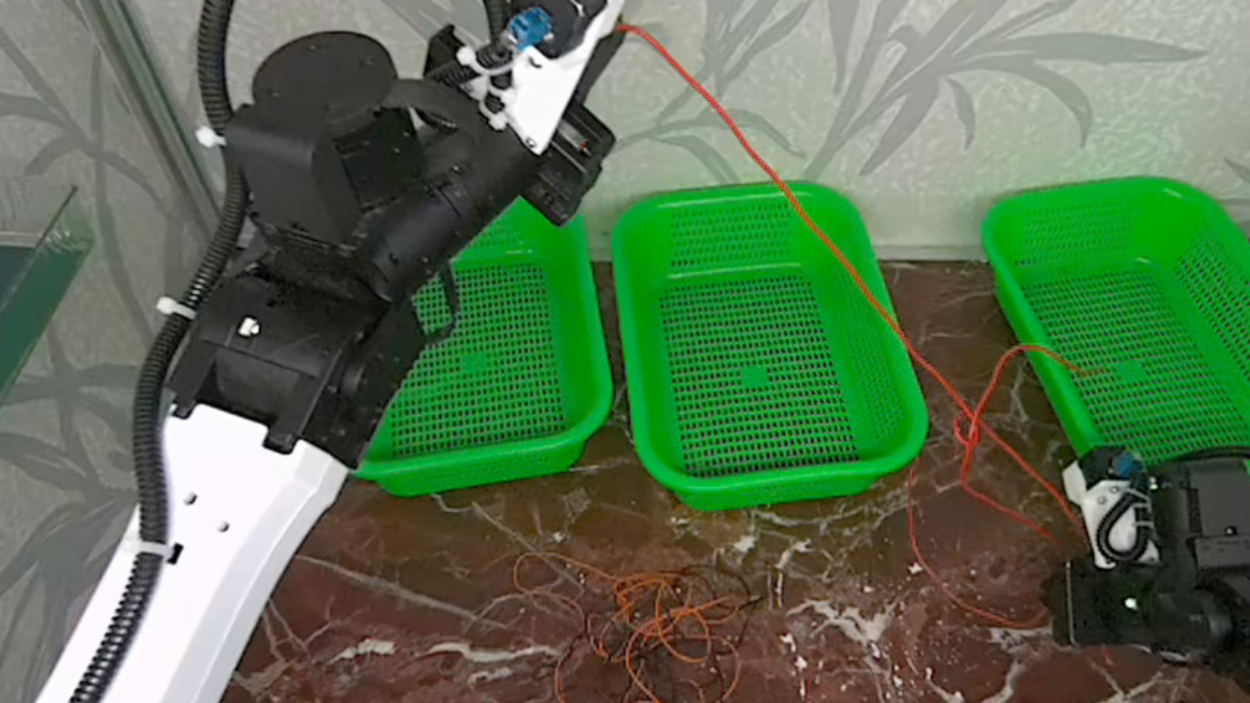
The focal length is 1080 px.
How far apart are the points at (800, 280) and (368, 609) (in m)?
0.572
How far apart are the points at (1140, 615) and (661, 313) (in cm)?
59.3
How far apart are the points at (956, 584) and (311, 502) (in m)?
0.670
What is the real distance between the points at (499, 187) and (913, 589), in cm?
61.3
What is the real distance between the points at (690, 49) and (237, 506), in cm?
76.8
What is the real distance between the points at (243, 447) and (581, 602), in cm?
56.5
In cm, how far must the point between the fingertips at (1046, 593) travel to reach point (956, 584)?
9.4
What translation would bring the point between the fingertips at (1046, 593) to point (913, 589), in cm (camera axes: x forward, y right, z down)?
7.3, -9.6, 1.2
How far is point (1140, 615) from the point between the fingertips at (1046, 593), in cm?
14.7
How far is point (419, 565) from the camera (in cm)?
98.9
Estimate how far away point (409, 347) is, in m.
0.487
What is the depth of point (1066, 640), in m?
0.800
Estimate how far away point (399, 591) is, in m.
0.972
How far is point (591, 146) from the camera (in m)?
0.528
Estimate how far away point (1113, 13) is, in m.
1.057
